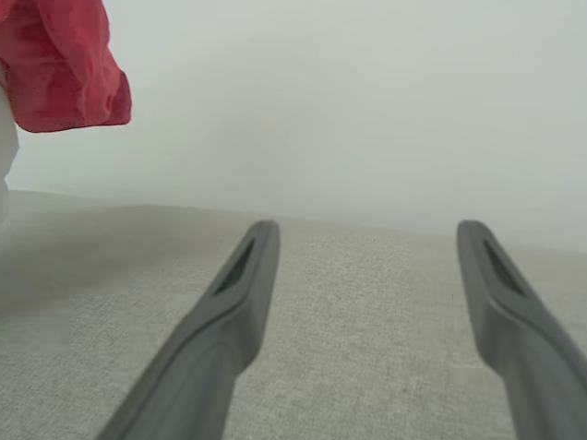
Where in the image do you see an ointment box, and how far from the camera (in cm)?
Ointment box not found.

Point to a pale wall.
513,19

